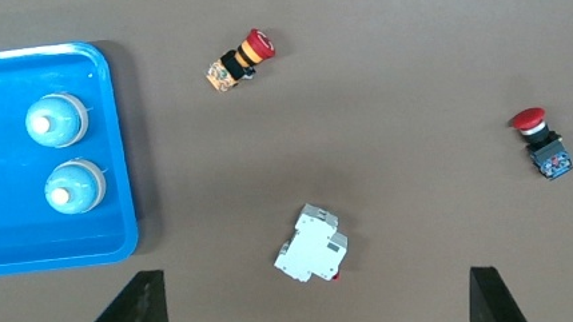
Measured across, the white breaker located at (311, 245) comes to 6.5 cm.
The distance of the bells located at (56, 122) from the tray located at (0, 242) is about 19.9 cm.
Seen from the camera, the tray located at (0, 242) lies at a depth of 64.4 cm.
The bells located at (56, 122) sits 58.2 cm from the camera.
